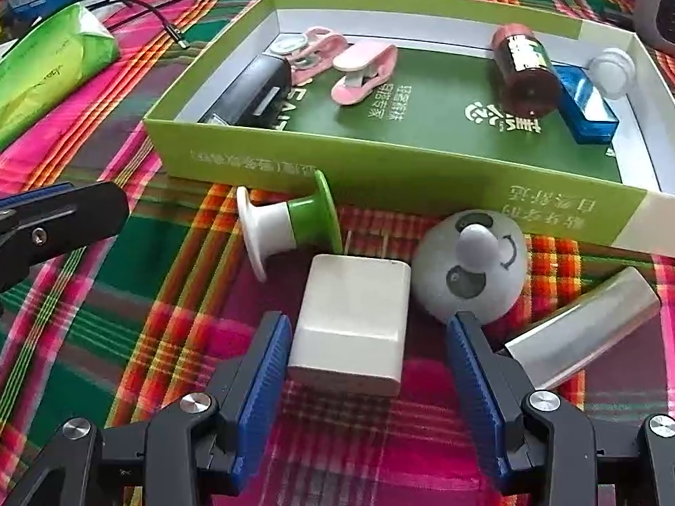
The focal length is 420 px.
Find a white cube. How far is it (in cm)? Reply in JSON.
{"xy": [351, 323], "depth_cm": 11.7}
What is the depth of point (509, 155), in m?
0.182
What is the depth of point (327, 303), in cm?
12.1
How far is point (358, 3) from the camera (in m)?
0.240
